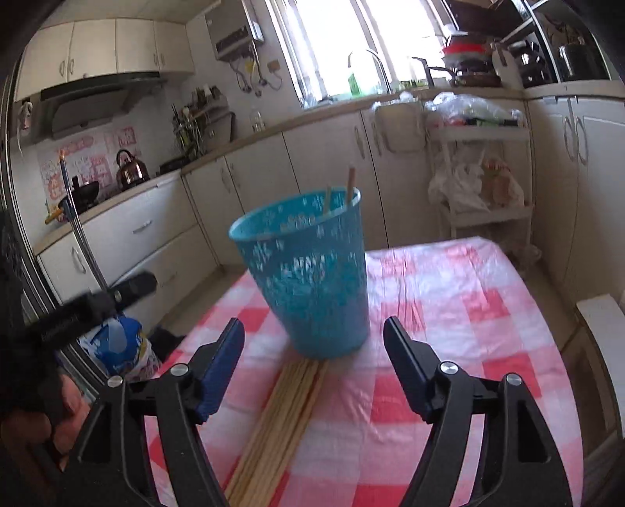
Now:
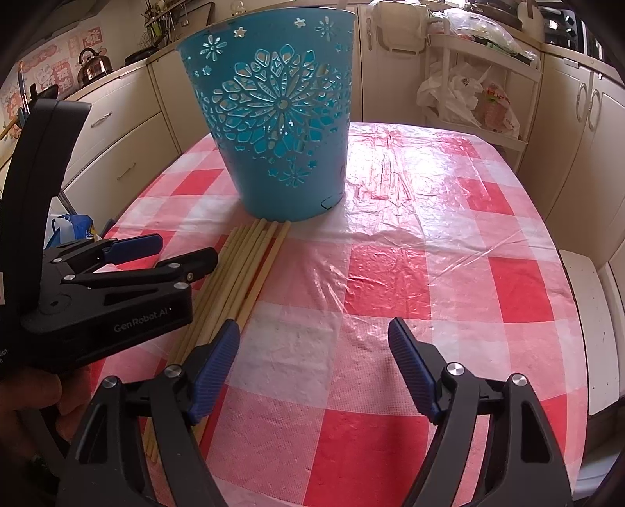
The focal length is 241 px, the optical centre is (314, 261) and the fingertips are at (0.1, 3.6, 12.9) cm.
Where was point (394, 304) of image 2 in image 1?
[406, 414]
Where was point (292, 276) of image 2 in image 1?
[333, 400]
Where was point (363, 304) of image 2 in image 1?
[384, 417]
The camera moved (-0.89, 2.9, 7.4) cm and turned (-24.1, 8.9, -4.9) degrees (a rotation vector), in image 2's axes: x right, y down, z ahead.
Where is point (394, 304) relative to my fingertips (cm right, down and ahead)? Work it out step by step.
In image 1: (406, 414)
Lens distortion: too large to triangulate
Estimated depth ≈ 14.1 cm
Right of the camera ≈ 4.9 cm
Down from the camera ≈ 2.6 cm
From the fingertips = (right, down, depth) − fingertips = (4.9, 2.6, 14.1) − (0.1, 3.6, 12.9) = (4.8, -1.0, 1.2) cm
Would closing now pinch that exact spot? maybe
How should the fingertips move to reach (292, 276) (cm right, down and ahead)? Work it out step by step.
In image 1: (333, 400)
Lens distortion: too large to triangulate
Estimated depth ≈ 16.3 cm
Right of the camera = (x − centre x) × depth / focal length = (292 − 314) × 16.3 / 241 = -1.5 cm
Down from the camera = (y − centre y) × depth / focal length = (276 − 261) × 16.3 / 241 = 1.0 cm
From the fingertips = (right, down, depth) − fingertips = (-1.5, 1.0, 16.3) − (0.1, 3.6, 12.9) = (-1.6, -2.6, 3.4) cm
Would closing now pinch that exact spot? no
